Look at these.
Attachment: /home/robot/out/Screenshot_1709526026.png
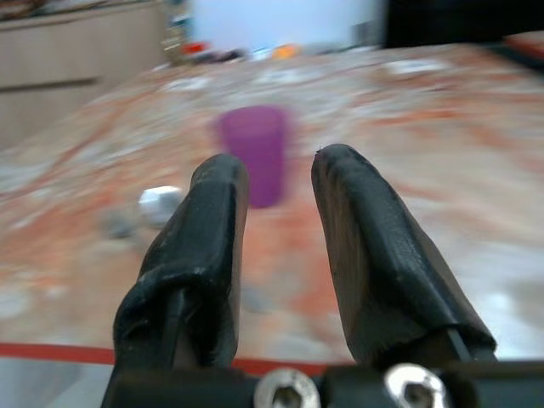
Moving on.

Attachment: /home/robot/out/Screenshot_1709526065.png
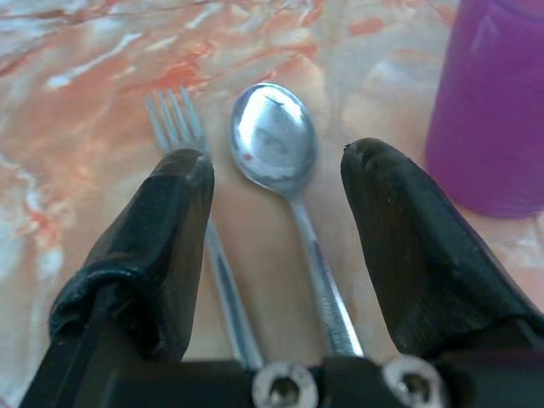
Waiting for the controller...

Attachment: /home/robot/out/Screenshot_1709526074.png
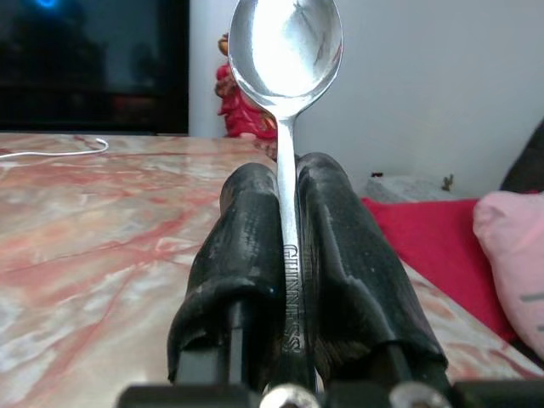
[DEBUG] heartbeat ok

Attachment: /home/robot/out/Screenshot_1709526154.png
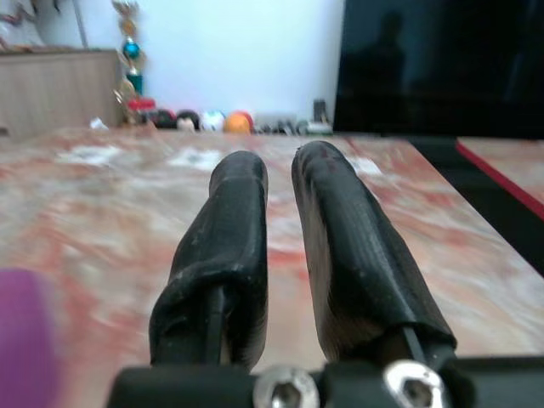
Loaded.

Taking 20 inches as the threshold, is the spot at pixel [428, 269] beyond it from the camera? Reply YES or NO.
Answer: NO
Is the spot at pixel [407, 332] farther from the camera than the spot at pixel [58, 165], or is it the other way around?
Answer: The spot at pixel [58, 165]
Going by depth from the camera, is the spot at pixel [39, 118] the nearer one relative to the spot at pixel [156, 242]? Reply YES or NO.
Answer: NO
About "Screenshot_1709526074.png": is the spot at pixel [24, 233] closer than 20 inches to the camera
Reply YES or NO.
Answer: YES
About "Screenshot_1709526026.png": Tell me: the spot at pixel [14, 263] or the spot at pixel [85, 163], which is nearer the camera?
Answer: The spot at pixel [14, 263]
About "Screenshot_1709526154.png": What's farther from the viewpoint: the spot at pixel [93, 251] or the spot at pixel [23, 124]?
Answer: The spot at pixel [23, 124]
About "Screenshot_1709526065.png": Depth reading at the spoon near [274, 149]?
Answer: 5.9 inches
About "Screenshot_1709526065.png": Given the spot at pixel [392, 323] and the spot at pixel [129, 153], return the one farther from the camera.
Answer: The spot at pixel [129, 153]
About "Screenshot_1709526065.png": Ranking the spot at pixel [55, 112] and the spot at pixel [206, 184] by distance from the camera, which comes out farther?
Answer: The spot at pixel [55, 112]
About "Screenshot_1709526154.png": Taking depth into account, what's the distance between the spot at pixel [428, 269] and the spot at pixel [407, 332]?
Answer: 11.9 inches
